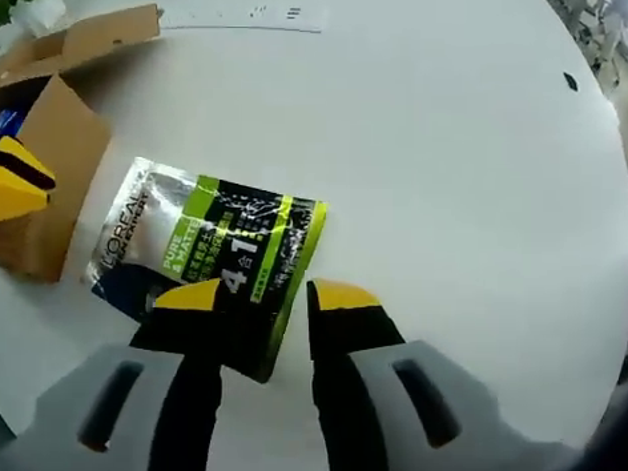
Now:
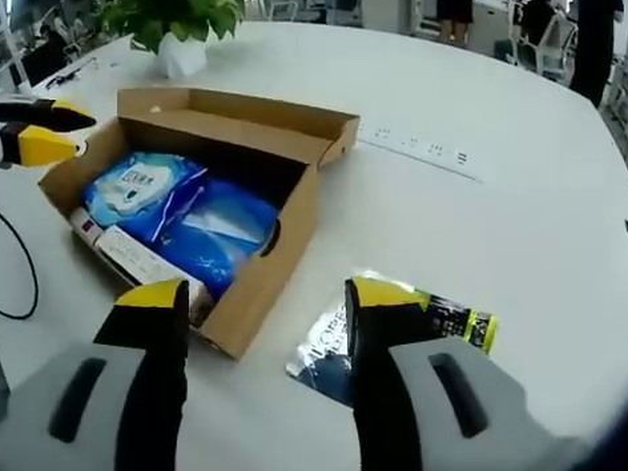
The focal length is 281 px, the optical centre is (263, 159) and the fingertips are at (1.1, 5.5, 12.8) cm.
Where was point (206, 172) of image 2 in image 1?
[16, 114]
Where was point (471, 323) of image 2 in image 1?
[284, 217]
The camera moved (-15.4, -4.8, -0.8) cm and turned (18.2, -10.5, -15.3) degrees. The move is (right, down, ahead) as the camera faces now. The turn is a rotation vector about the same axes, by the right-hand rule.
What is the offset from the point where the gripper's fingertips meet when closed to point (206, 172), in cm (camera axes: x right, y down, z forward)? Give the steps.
Match in image 1: (16, 114)
Lens distortion: too large to triangulate
Depth ≈ 28.1 cm
Right of the camera = (x - centre x) * depth / focal length = (206 - 263) * 28.1 / 281 = -5.7 cm
Down from the camera = (y - centre y) * depth / focal length = (172 - 159) * 28.1 / 281 = 1.3 cm
From the fingertips = (right, down, depth) - fingertips = (-5.7, 1.3, 28.1) - (1.1, 5.5, 12.8) = (-6.8, -4.2, 15.3) cm
Would closing now pinch that exact spot? no
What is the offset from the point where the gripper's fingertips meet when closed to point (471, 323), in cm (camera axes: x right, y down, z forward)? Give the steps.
Match in image 1: (284, 217)
Lens distortion: too large to triangulate
Depth ≈ 16.0 cm
Right of the camera ≈ 18.0 cm
Down from the camera ≈ 14.3 cm
From the fingertips = (right, down, depth) - fingertips = (18.0, 14.3, 16.0) - (1.1, 5.5, 12.8) = (16.9, 8.8, 3.2) cm
Would closing now pinch that exact spot? no
